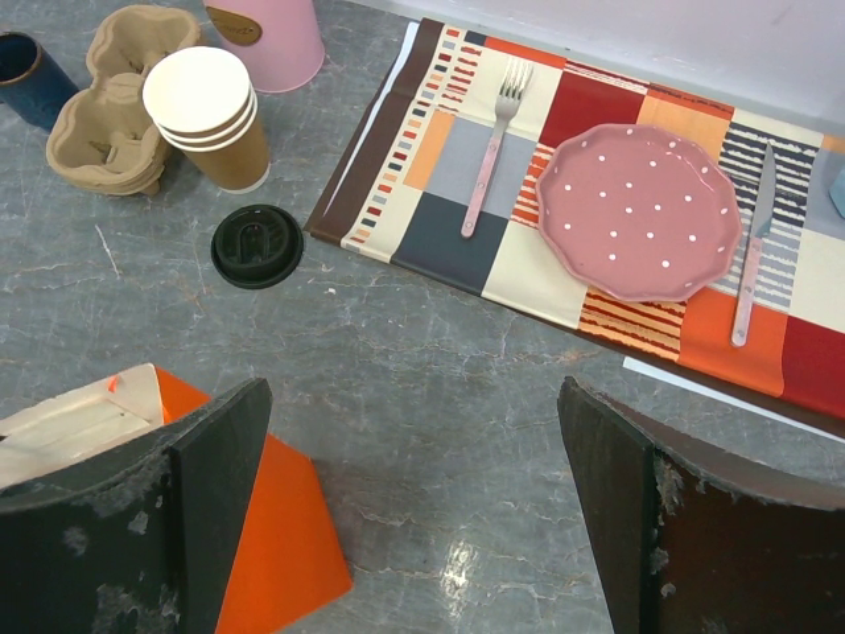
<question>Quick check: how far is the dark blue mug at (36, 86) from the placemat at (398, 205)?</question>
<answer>~36.9 centimetres</answer>
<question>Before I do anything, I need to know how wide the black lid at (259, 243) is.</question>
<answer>~8.5 centimetres</answer>
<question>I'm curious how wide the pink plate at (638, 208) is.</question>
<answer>~18.9 centimetres</answer>
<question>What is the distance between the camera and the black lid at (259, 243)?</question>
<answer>~49.6 centimetres</answer>
